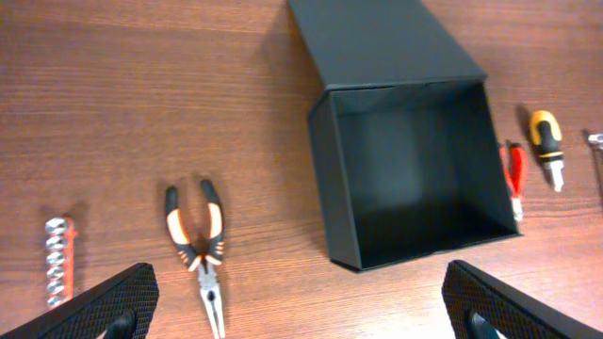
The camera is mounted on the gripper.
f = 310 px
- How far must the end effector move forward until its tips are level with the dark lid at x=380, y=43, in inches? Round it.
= 13
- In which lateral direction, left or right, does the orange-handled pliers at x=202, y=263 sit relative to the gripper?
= left
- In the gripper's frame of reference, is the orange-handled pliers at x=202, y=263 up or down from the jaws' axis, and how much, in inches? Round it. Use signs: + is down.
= 6
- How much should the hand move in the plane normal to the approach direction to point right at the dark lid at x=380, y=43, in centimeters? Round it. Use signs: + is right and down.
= 9, -5
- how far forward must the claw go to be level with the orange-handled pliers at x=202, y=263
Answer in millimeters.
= 171
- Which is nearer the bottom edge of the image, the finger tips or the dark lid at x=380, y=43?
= the finger tips
